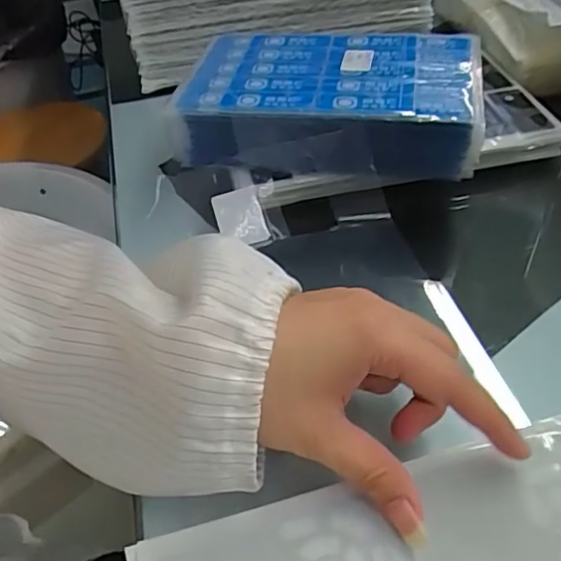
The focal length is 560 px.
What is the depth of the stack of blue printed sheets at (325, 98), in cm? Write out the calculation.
Edge pixels: (169, 106), (484, 106)
Actual size ≈ 22.0 cm
Size in pixels = 484 − 169 = 315 px
Distance from the camera = focal length × actual size / size in pixels = 560 × 22.0 / 315 = 39.1 cm
